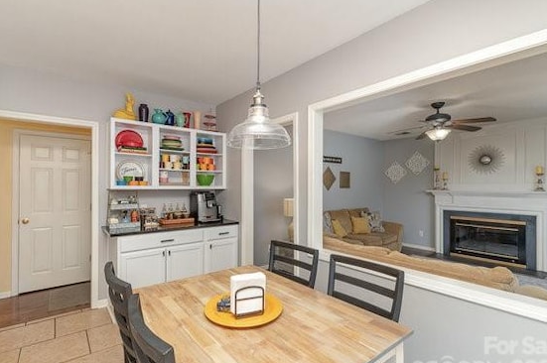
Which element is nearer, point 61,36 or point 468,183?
point 61,36

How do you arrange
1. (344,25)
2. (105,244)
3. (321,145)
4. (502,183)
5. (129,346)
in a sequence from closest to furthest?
(129,346)
(344,25)
(321,145)
(105,244)
(502,183)

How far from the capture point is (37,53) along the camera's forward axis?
236 centimetres

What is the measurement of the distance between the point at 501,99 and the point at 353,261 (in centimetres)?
346

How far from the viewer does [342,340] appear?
109cm

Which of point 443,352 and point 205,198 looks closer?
point 443,352

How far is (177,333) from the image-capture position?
1.14 meters

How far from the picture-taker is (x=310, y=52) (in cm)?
238

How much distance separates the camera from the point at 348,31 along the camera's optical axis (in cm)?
207

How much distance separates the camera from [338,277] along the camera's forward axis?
167 centimetres

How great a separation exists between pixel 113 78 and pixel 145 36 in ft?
3.63

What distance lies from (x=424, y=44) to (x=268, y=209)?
3061 millimetres

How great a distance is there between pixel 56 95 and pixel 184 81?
1306mm

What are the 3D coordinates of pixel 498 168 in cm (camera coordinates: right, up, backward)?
(401, 24, -490)

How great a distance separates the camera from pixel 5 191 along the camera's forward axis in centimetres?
324

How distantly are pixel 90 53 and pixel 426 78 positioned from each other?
2.69m

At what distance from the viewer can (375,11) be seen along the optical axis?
1840 millimetres

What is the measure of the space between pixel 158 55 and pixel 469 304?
117 inches

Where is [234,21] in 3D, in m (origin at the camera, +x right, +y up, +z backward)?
(-0.28, 1.15, -1.95)

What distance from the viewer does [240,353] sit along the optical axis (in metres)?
1.00

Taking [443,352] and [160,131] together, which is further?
[160,131]

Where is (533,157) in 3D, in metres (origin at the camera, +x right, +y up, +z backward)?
(4.31, 0.40, -4.58)

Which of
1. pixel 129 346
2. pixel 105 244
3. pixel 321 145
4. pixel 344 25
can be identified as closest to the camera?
pixel 129 346
